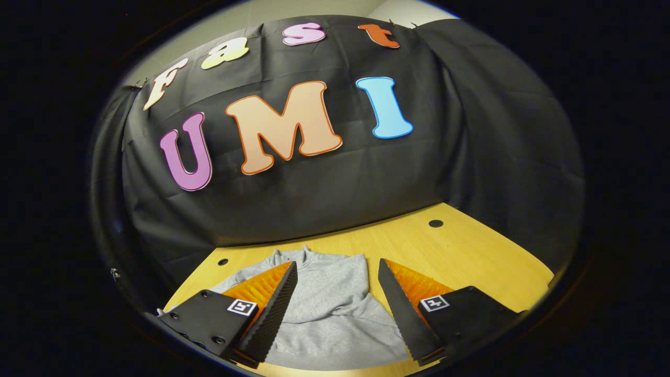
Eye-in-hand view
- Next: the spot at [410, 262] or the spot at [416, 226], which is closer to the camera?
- The spot at [410, 262] sits closer.
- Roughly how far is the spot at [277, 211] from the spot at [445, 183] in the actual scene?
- I'd say 723 mm.
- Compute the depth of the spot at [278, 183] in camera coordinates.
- Roughly 561 mm.
